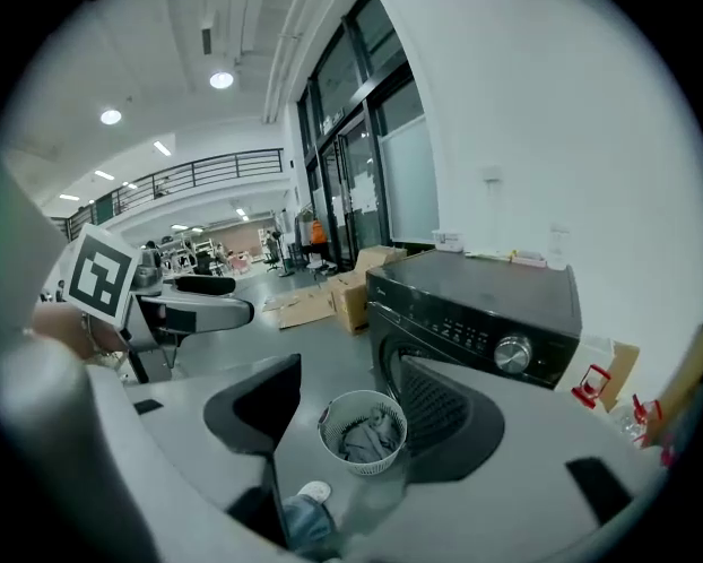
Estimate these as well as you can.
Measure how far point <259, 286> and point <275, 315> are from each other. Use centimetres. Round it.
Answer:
175
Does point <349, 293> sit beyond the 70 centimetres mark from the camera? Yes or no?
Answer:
Yes.
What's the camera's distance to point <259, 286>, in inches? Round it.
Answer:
138
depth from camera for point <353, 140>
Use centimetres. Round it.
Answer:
194
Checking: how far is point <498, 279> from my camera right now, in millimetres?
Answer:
365
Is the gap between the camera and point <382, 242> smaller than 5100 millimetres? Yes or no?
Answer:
Yes.
